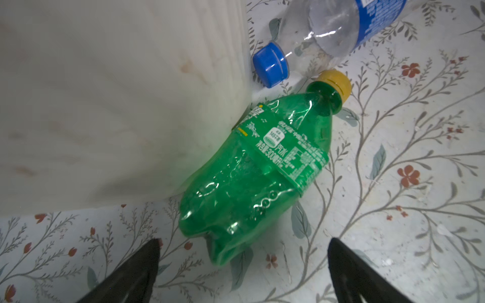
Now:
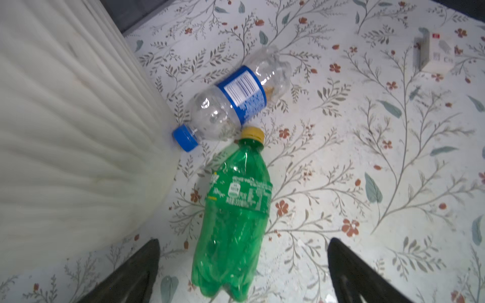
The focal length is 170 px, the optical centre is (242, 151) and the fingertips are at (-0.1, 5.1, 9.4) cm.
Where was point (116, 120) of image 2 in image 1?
out of view
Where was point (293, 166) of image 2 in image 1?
[427, 118]
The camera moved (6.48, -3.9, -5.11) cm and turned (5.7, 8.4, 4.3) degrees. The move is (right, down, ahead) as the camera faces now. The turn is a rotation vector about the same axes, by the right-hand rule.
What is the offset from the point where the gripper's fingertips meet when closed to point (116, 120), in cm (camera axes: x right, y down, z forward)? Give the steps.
Match in image 1: out of view, so can't triangulate
Depth by eye ≈ 11.9 cm
Right of the camera = (x - centre x) × depth / focal length = (116 - 242) × 11.9 / 170 = -8.8 cm
Down from the camera = (y - centre y) × depth / focal length = (120 - 151) × 11.9 / 170 = -2.2 cm
Offset = (right, down, depth) - fingertips = (-8.8, -2.2, 11.9) - (-0.1, 5.1, 9.4) = (-8.7, -7.3, 2.5) cm
If I closed now, would that point be between the fingertips? no
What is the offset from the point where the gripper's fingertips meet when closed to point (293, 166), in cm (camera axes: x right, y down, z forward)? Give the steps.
Match in image 1: (427, 118)
Lens distortion: small
Without the rotation = (427, 118) rotated by (-5.7, -8.4, -4.3) degrees = (376, 127)
Disparity in x = 376 - 293 = 83 px
Pixels from centre = 376 - 242 = 134 px
Depth = (focal length × move right - pixels from centre × move ahead) / disparity = (170 × 6.48 - 134 × (-5.11)) / 83 = (1101.6 - (-684.74)) / 83 = 1786.34 / 83 = 21.5 cm
Right of the camera ≈ 6.3 cm
Down from the camera ≈ 1.7 cm
Offset = (right, down, depth) - fingertips = (6.3, 1.7, 21.5) - (-0.1, 5.1, 9.4) = (6.4, -3.4, 12.1) cm
If I closed now, would that point be between the fingertips? no
